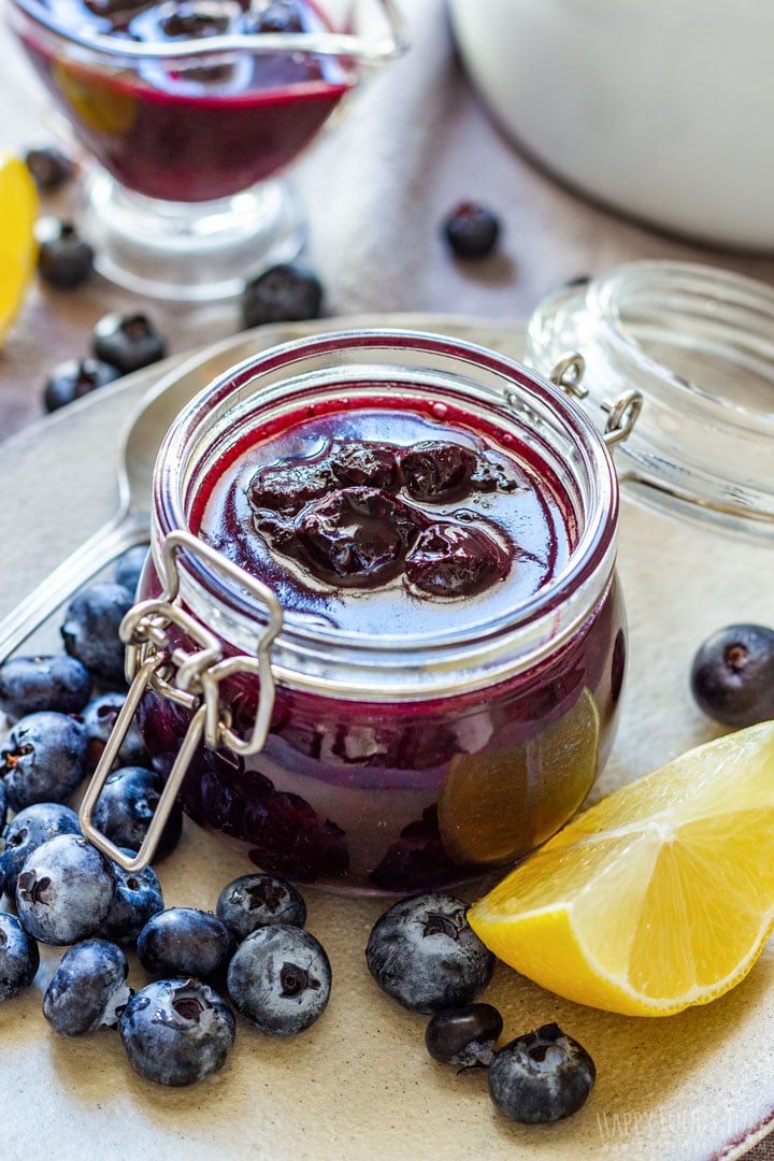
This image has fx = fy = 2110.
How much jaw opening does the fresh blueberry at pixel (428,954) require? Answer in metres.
0.017 m.
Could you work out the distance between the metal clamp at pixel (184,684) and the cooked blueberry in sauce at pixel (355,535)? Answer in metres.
0.036 m.
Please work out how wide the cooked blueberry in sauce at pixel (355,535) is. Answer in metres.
0.014 m.
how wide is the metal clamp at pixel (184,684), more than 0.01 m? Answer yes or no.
Yes.
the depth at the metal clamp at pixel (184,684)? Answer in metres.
0.285 m.
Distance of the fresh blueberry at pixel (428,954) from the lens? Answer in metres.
0.303 m.
